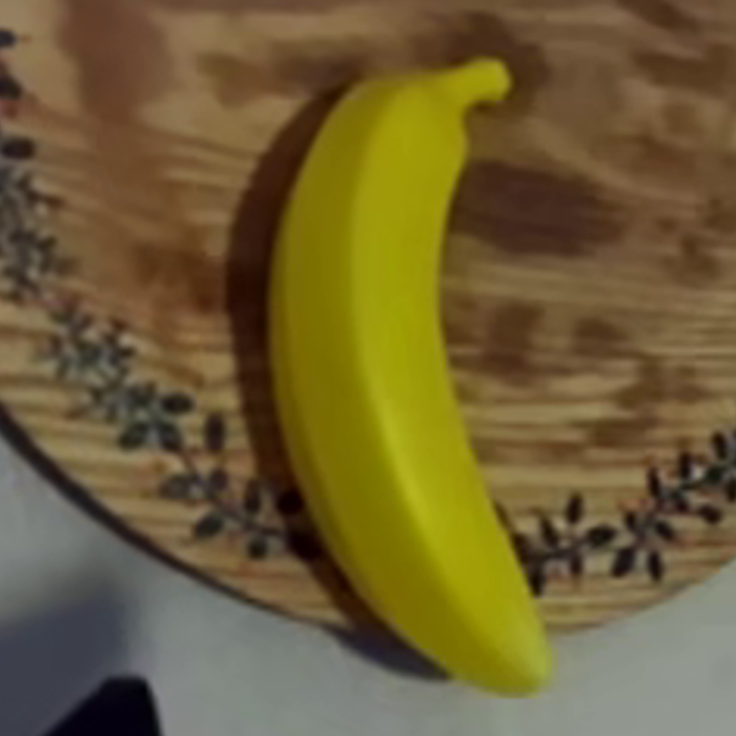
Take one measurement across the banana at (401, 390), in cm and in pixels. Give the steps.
Actual size ≈ 13.1 cm
Endpoints: (380, 80), (420, 652)
Size in the image = √((420 - 380)² + (652 - 80)²) = 573 px
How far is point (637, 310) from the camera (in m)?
0.330
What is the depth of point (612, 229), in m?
0.326
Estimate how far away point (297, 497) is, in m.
0.276
